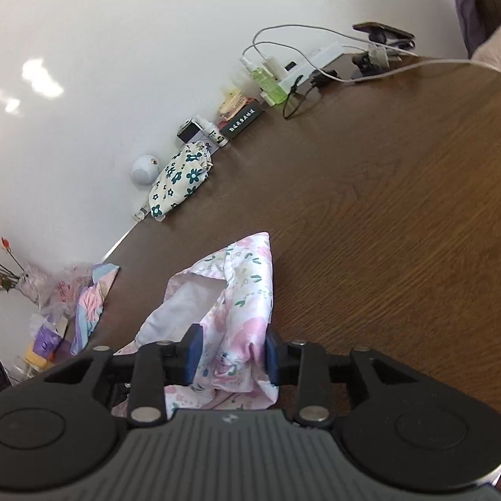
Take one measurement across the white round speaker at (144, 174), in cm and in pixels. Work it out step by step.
Real span ≈ 8.0 cm
Edge pixels: (143, 185), (148, 154)
Apparent span = √((148 - 143)² + (185 - 154)²) = 31 px
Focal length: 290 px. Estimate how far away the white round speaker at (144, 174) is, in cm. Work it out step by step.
Distance from the camera = focal length × real span / apparent span = 290 × 8.0 / 31 = 74.8 cm
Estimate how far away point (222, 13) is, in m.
0.49
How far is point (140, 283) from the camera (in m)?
0.47
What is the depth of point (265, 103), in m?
0.60
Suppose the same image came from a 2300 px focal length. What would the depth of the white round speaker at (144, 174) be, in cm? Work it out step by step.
Distance from the camera = focal length × real span / apparent span = 2300 × 8.0 / 31 = 593.5 cm
